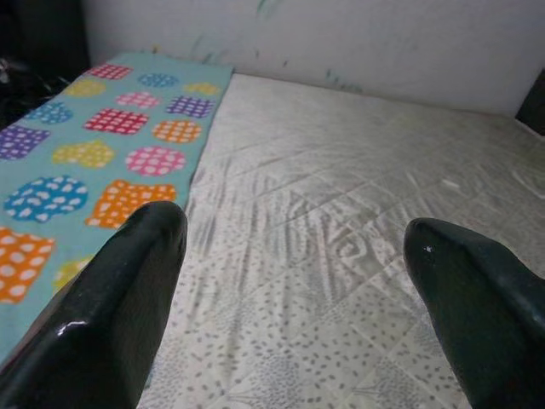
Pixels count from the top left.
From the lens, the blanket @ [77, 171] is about 0.69 meters away.
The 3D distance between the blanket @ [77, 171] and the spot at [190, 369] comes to 0.48 meters.
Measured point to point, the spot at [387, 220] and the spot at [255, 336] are 0.39 meters apart.
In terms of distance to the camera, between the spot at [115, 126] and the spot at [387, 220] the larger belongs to the spot at [115, 126].
